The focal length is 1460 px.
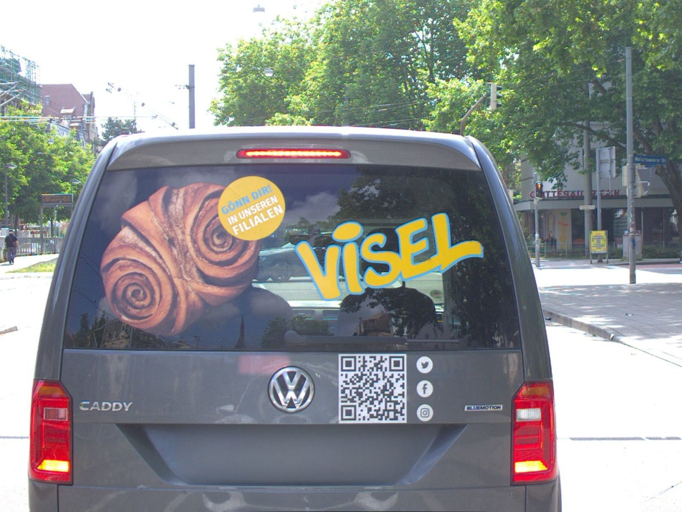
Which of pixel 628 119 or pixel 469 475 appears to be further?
pixel 628 119

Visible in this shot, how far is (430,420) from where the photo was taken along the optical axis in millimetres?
4179

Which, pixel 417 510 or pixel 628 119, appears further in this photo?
pixel 628 119

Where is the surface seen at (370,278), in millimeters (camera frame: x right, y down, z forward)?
(84, 65, 4168)

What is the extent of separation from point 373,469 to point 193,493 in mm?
533

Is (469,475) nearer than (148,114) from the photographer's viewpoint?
Yes

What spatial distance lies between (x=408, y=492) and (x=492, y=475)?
0.25 metres

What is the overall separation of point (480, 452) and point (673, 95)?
61.3 meters

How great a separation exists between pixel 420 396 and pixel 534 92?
65618 millimetres

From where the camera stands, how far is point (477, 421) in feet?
13.8

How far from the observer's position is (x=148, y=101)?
184 feet

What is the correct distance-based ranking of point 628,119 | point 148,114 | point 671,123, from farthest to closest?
point 671,123
point 628,119
point 148,114

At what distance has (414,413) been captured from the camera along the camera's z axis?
421 centimetres

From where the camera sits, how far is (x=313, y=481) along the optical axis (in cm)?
422

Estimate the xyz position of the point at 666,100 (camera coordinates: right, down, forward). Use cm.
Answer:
(1430, -682, 6411)

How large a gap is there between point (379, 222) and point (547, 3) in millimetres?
31755

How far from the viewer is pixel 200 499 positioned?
4121mm

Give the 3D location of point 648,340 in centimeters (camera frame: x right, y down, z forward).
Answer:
(398, 108, 1882)

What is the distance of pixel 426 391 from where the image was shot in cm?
421

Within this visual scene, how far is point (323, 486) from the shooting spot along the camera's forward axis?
4232 millimetres

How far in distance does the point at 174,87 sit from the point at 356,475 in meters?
54.0

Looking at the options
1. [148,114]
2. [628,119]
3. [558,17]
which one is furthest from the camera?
[628,119]

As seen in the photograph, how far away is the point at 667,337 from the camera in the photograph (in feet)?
63.0
